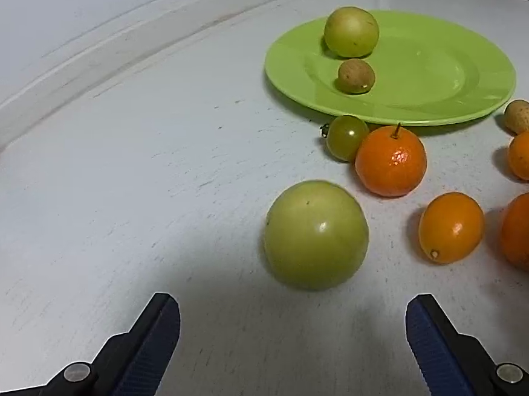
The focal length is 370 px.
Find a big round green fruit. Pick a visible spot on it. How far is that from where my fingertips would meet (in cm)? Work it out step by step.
Where the fingertips would meet: at (291, 298), depth ~ 13.1 cm
Big round green fruit: at (318, 234), depth ~ 15.0 cm
Forward = object depth - fingertip depth = 15.0 - 13.1 = 1.9 cm
Right of the fingertips ~ 1.1 cm
Down from the fingertips ~ -2.2 cm
Straight-line distance = sqrt(forward**2 + right**2 + down**2) = sqrt(1.9**2 + 1.1**2 + (-2.2)**2) = 3.1 cm
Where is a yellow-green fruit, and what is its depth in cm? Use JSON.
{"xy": [351, 32], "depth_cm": 29.1}
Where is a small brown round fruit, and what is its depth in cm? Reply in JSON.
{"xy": [355, 76], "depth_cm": 26.1}
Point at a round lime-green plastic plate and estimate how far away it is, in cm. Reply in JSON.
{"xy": [439, 73], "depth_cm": 28.9}
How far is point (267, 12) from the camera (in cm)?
45.4
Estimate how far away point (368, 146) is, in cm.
19.5
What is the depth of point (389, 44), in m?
0.335
